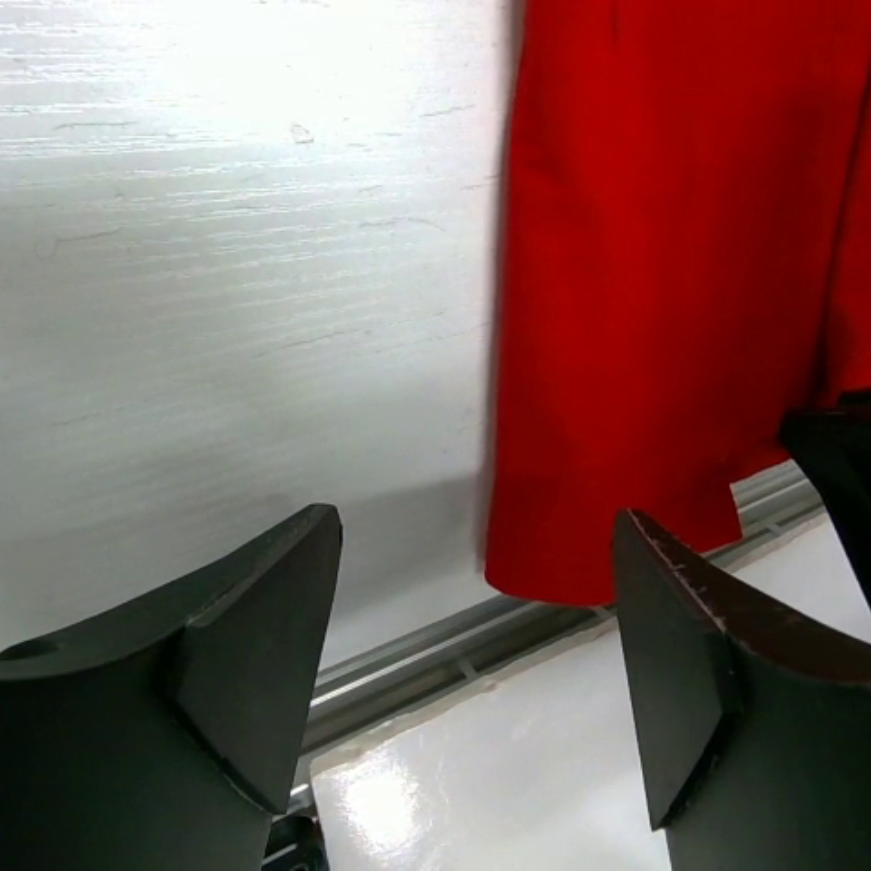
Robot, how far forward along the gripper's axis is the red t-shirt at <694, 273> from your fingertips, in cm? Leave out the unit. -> 7.3
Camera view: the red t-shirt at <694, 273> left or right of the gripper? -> right
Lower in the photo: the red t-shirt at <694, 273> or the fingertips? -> the fingertips
